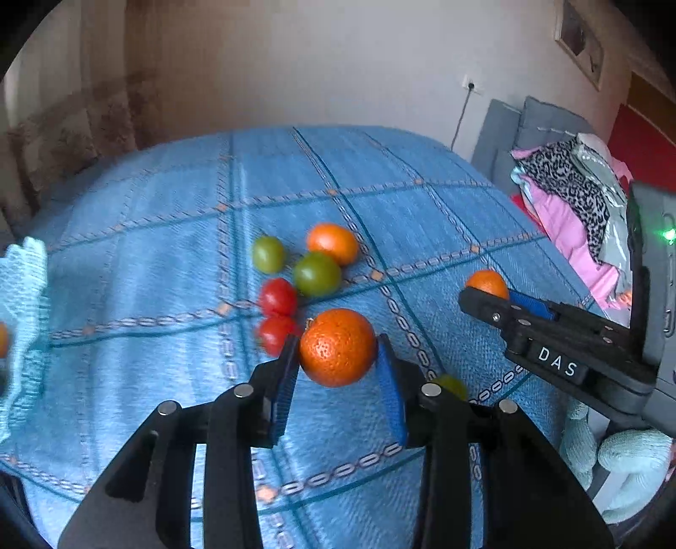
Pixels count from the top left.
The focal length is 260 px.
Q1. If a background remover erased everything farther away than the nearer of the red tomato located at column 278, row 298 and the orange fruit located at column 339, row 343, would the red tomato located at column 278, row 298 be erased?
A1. Yes.

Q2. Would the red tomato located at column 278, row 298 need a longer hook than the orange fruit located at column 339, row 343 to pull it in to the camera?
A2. Yes.

